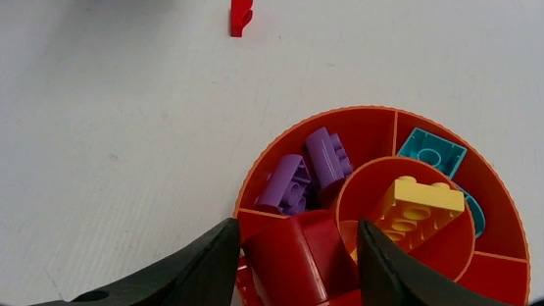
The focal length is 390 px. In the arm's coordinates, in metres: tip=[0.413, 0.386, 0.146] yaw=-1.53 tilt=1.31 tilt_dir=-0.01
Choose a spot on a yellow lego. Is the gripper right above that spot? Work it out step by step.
Yellow lego: at (413, 210)
Spot straight below the gripper: (297, 228)
Error right in the image ≈ 0.055 m
Error up in the image ≈ 0.016 m
Image right, in the arm's axes = (cos(yaw), sin(yaw)) = (cos(-1.53), sin(-1.53)) = (0.041, -0.999)
Image up, in the arm's axes = (-sin(yaw), cos(yaw)) = (0.999, 0.041)
Move = error right × image right + error up × image up = 0.055 × (0.041, -0.999) + 0.016 × (0.999, 0.041) = (0.018, -0.054) m
Goal = tip + move = (0.413, 0.386) + (0.018, -0.054) = (0.431, 0.332) m
Distance to move = √(0.018² + (-0.054)²) = 0.057 m
Lined up (within 0.02 m)? 0.057 ≥ 0.02, so no
